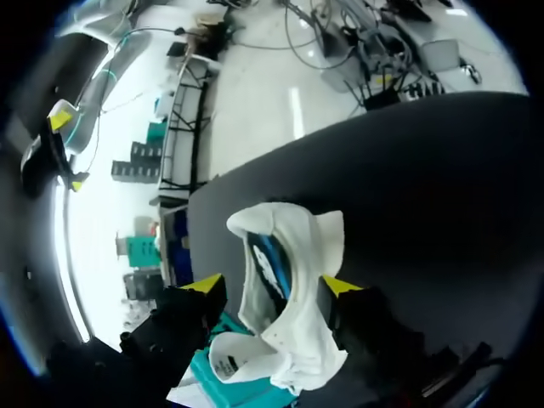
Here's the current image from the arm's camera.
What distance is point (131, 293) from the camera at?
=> Close to 65.9in.
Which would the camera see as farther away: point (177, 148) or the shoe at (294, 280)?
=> Farther: point (177, 148)
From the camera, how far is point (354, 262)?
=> 7.3in from the camera.
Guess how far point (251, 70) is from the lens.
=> 69.0in.
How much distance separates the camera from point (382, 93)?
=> The depth is 24.9in.
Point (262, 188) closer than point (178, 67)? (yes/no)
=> Yes.
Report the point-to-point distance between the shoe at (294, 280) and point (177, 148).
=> Around 126.7in, point to point.
